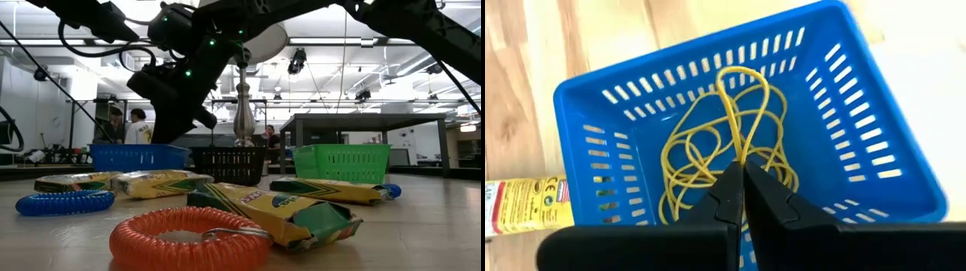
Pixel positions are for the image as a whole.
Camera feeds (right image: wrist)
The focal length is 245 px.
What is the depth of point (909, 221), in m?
0.098
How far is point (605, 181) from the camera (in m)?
0.126
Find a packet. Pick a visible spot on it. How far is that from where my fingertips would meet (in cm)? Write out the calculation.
Where the fingertips would meet: pixel (747, 175), depth ≈ 10.9 cm
Packet: pixel (523, 207), depth ≈ 14.2 cm
Forward = object depth - fingertip depth = 14.2 - 10.9 = 3.3 cm
Right of the fingertips ≈ -12.9 cm
Down from the fingertips ≈ 2.5 cm
Distance = √(forward² + right² + down²) = √(3.3² + (-12.9)² + 2.5²) = 13.5 cm
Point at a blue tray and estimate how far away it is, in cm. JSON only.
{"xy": [876, 162], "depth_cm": 12.6}
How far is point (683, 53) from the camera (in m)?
0.122
